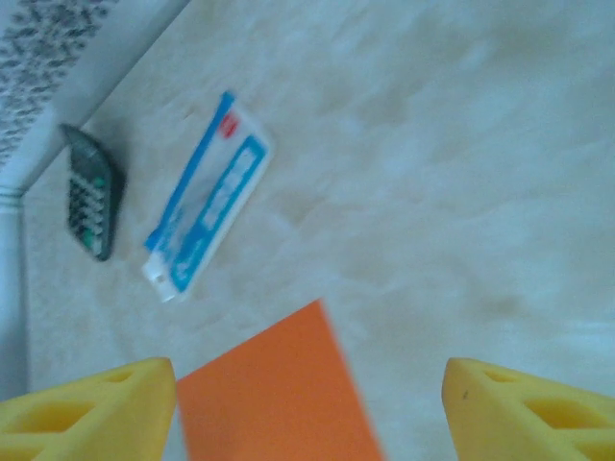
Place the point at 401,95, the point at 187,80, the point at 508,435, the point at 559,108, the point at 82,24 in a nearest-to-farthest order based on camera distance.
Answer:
the point at 508,435, the point at 559,108, the point at 401,95, the point at 187,80, the point at 82,24

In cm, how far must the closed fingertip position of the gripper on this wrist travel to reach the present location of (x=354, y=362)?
15.2

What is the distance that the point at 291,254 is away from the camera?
10.71 inches

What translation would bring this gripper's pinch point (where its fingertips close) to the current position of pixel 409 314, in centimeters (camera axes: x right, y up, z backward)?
(5.7, -1.0, -12.1)

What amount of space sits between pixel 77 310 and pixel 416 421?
47.2cm

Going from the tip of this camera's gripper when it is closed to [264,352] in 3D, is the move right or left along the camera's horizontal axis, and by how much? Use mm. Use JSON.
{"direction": "left", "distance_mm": 33}

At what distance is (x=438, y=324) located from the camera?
8.03 inches

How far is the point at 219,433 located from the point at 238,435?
0.081 ft

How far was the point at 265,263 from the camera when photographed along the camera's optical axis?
11.31 inches

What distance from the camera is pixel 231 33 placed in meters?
0.330

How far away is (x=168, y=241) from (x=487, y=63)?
0.980 ft

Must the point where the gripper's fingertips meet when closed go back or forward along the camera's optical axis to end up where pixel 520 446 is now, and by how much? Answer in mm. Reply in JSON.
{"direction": "back", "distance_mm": 31}

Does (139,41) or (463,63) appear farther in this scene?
(139,41)

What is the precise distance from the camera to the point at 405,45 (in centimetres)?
22.5

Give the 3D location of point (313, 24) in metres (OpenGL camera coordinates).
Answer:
(0.004, 0.152, -0.271)

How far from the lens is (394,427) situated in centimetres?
21.6

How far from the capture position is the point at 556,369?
6.67 inches

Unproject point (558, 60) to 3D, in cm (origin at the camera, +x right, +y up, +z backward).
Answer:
(11.8, 8.2, -17.6)

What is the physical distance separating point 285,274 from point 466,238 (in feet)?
0.420

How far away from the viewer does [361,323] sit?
234mm

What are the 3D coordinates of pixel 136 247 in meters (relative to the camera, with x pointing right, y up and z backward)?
(-0.186, -0.014, -0.411)

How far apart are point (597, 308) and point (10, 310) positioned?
2.710 feet

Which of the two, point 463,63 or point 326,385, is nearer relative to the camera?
point 463,63

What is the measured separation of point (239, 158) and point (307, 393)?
0.185 metres

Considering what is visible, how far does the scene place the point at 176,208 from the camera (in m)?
0.358

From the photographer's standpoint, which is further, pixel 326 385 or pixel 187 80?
pixel 187 80

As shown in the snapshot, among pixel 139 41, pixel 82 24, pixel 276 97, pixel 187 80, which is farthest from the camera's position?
pixel 139 41
